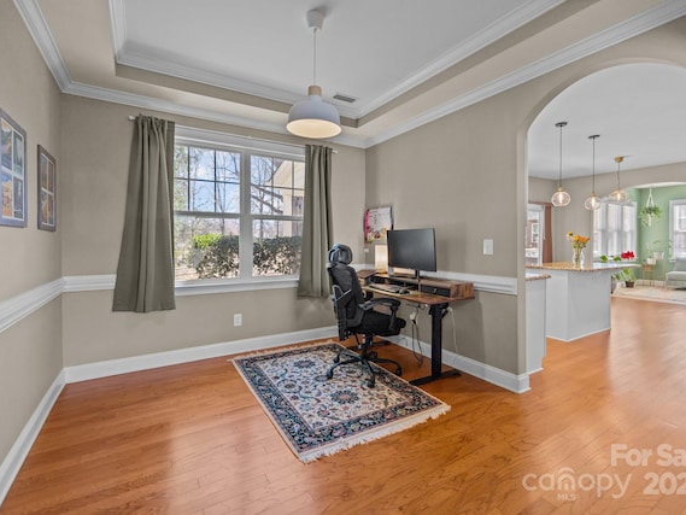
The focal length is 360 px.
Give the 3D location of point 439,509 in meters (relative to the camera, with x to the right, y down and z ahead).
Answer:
(0.45, 1.16, 1.63)

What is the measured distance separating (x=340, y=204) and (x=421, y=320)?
174cm

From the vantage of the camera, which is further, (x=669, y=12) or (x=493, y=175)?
(x=493, y=175)

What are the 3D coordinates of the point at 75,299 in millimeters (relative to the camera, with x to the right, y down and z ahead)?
(-2304, 363, 3111)

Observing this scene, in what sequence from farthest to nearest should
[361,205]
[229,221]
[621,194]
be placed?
[621,194] > [361,205] > [229,221]

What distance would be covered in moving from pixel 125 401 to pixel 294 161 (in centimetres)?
291

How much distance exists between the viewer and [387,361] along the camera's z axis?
3.25 metres

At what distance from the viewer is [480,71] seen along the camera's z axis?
2772mm

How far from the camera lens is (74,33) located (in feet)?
7.59

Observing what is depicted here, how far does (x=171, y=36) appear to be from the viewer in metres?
2.64

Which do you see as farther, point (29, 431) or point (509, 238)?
point (509, 238)

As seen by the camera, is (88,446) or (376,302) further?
(376,302)

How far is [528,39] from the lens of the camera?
91.2 inches

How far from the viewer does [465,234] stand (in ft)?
10.9

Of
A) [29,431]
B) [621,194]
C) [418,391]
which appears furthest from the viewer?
[621,194]

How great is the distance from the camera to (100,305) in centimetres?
320

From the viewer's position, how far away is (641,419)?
7.87 feet

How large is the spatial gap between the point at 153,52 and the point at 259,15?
1.08 metres

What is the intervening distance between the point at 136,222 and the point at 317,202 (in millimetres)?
1836

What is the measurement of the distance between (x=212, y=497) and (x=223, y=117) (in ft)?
10.9

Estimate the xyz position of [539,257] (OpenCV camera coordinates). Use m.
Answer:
(4.37, 0.00, 7.80)

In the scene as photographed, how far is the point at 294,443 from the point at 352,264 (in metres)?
2.73

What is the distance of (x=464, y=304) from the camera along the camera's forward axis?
333cm
